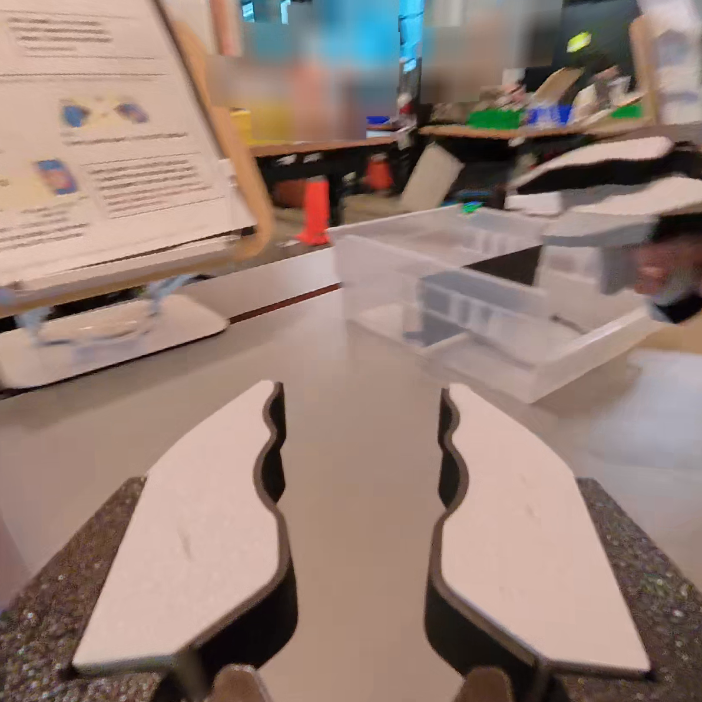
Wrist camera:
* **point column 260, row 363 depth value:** 491 millimeters
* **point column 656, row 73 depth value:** 1045 millimeters
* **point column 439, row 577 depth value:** 67 millimeters
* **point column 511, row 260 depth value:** 533 millimeters
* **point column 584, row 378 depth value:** 441 millimeters
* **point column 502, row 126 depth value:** 3315 millimeters
